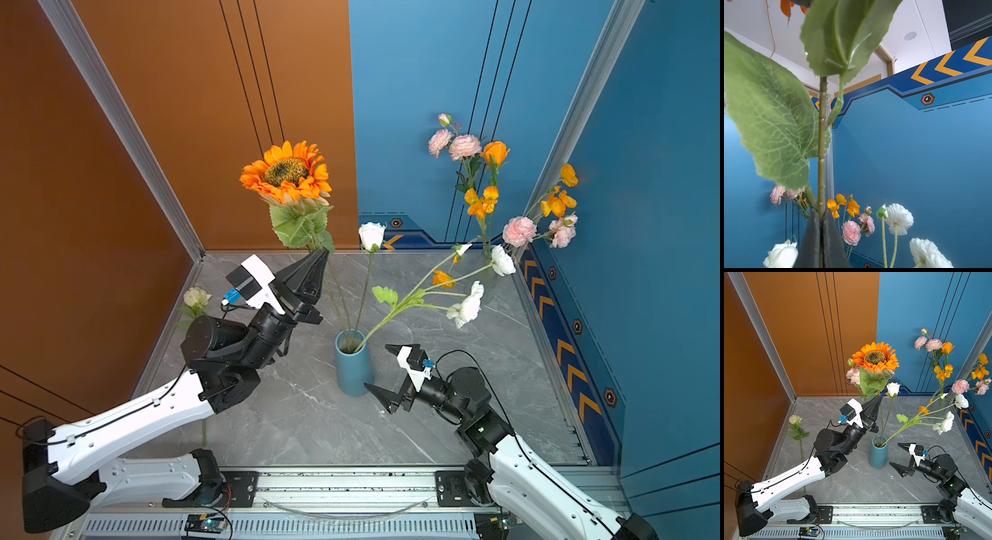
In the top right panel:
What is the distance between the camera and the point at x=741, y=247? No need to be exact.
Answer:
47 cm
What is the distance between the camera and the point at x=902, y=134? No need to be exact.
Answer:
71 cm
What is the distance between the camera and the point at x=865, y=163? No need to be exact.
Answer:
79 cm
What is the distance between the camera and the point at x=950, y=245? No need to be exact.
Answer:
60 cm
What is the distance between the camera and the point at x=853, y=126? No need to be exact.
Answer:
84 cm
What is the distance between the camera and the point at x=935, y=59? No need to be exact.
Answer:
68 cm
